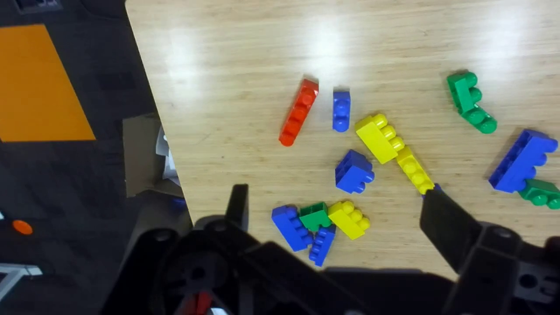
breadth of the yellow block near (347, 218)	63 mm.
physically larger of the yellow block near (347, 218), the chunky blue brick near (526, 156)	The chunky blue brick.
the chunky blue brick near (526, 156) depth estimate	609 mm.
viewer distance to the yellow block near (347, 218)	760 mm.
